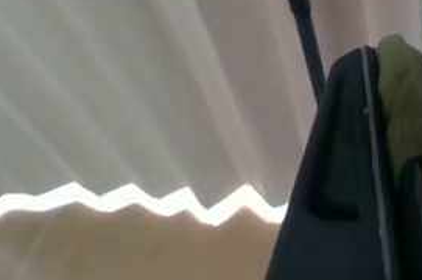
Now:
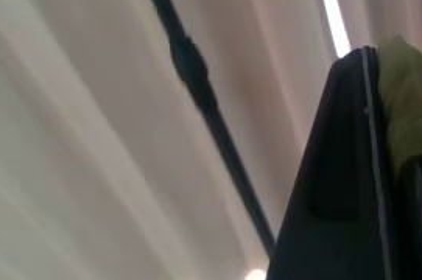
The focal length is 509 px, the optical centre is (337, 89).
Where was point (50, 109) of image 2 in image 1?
[155, 3]
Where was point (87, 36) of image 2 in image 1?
out of view
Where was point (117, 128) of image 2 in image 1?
[212, 28]
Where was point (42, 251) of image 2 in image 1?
[133, 133]
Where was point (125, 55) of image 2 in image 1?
out of view
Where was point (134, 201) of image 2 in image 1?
[217, 100]
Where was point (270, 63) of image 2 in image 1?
out of view
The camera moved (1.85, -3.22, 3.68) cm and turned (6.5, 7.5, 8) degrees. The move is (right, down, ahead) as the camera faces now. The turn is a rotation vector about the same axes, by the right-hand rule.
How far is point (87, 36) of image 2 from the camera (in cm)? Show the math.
Same point in image 1: out of view, so can't triangulate
Depth: about 74.4 cm
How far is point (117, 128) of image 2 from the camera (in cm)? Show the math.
Same point in image 1: (212, 28)
Lens distortion: small
With the camera's turn undone = (212, 28) rotated by (-6.5, -7.5, -8) degrees = (136, 108)
Disparity in y = 108 - 128 = -20 px
Pixels from centre = 108 - 89 = 19 px
Depth = (focal length * move down - pixels from centre * move ahead) / disparity = (509 * (-3.22) - 19 * 3.68) / (-20) = (-1638.98 - 69.92) / (-20) = -1708.9 / (-20) = 85.4 cm
